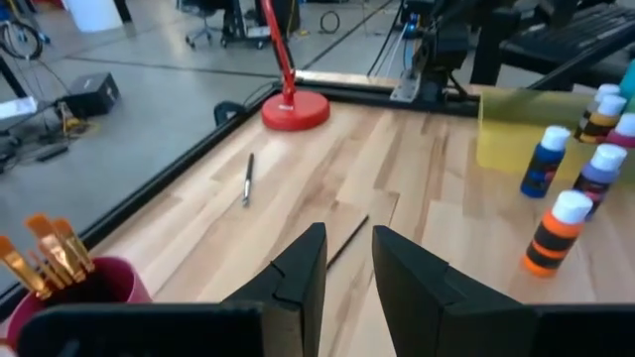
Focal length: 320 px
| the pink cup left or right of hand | left |
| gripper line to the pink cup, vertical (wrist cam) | 92 millimetres down |
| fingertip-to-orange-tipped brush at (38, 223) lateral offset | 203 millimetres to the left |
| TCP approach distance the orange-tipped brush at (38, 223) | 97 millimetres |
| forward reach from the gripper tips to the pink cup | 110 millimetres |
